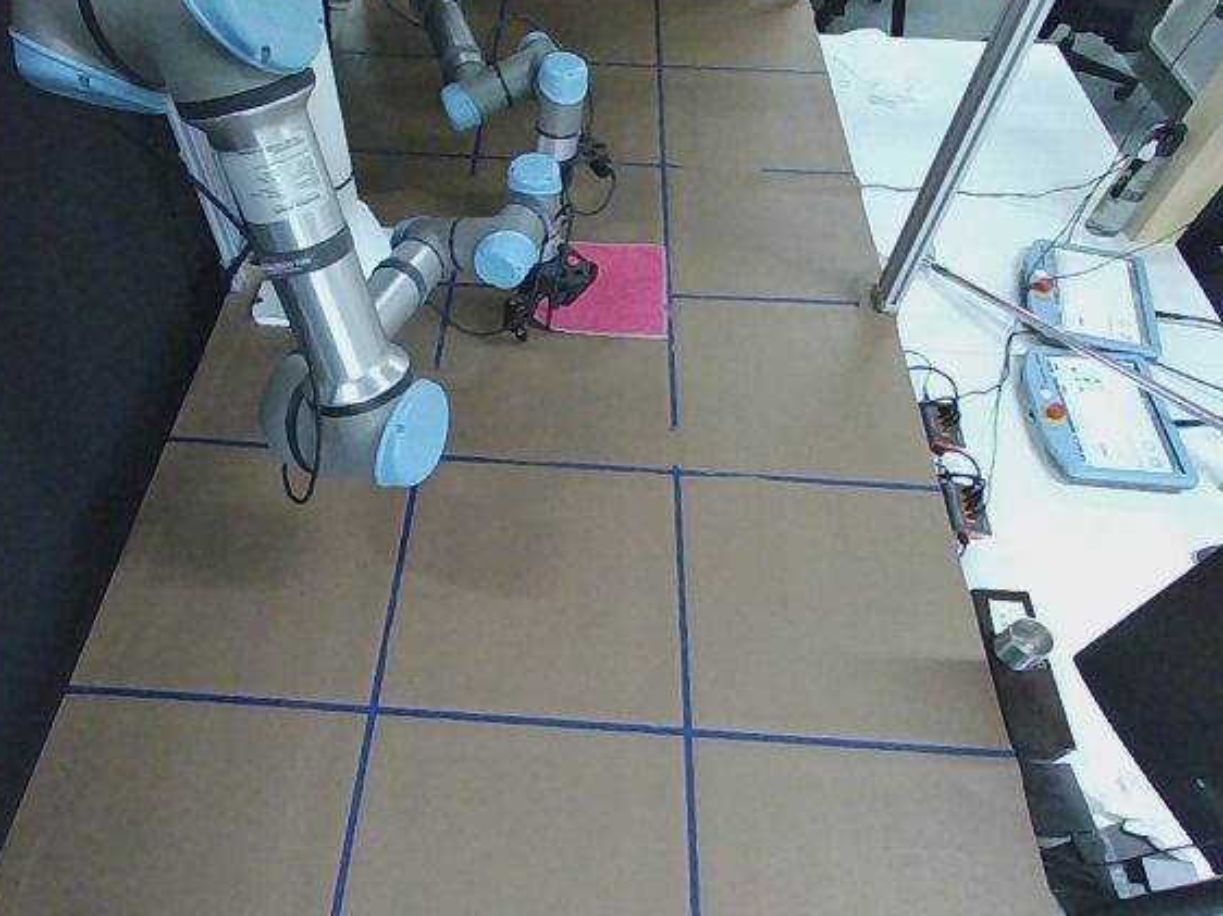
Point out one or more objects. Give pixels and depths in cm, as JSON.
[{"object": "aluminium frame post", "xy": [1017, 55], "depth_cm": 104.9}, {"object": "black flat plate", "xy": [1032, 701], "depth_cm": 106.6}, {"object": "black laptop", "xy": [1158, 675], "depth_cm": 88.2}, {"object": "metal cylinder weight", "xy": [1021, 645], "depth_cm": 107.6}, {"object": "black office chair", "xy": [1123, 11], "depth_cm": 298.2}, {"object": "small orange connector box", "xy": [941, 416], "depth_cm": 137.7}]
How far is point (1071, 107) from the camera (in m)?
2.006
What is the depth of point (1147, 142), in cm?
157.9
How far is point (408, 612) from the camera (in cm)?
110.0
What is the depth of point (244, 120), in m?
0.635
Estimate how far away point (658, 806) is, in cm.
95.4
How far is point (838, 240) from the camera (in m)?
1.556
